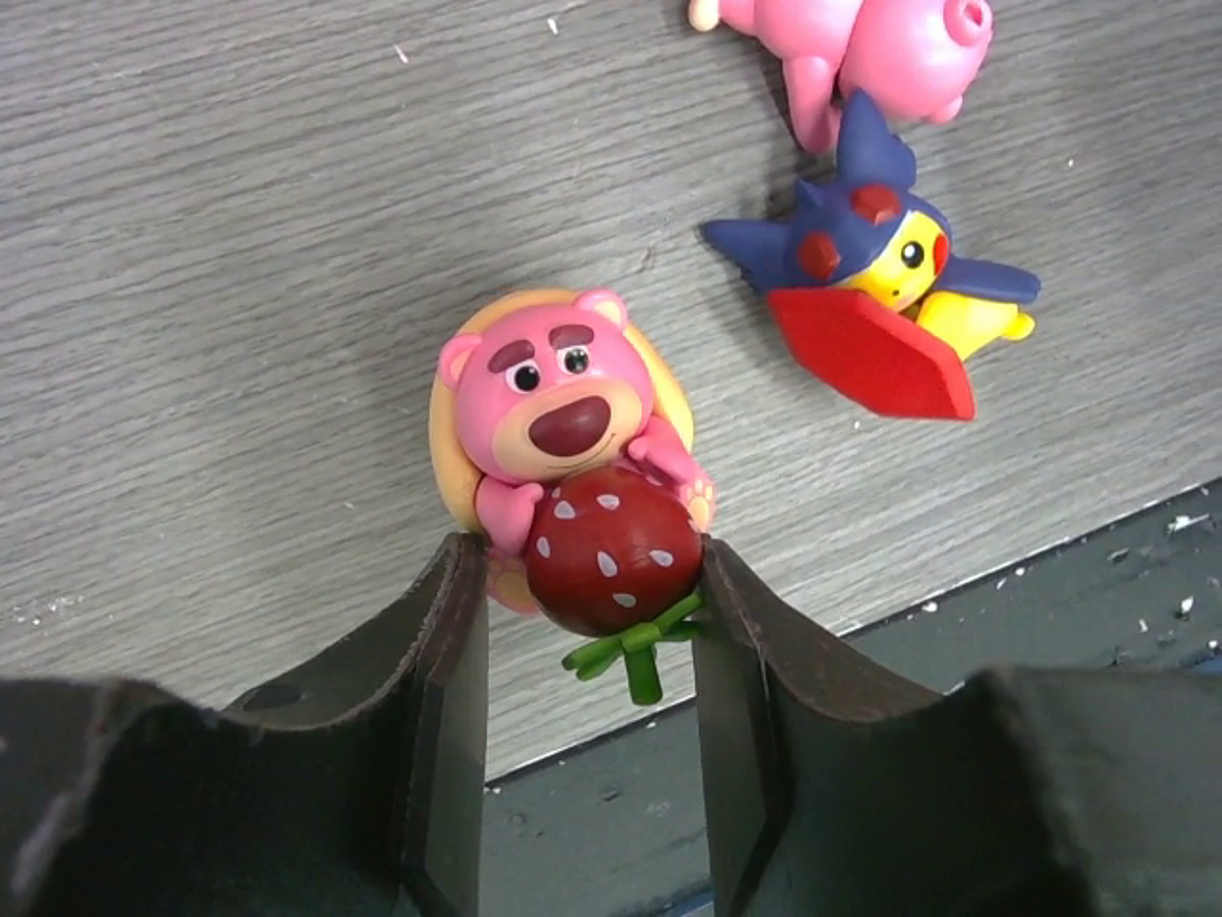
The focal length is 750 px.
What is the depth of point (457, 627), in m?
0.10
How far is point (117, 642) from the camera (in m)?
0.17
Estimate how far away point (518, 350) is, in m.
0.13
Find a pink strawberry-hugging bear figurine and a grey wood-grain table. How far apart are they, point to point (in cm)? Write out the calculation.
Pink strawberry-hugging bear figurine: at (564, 430), depth ≈ 12.8 cm
Grey wood-grain table: at (210, 268), depth ≈ 16.3 cm
Difference across the image ≈ 8.8 cm
Depth difference = 16.3 − 12.8 = 3.5 cm
Distance = √(difference across the image² + depth difference²) = √(8.8² + 3.5²) = 9.5 cm
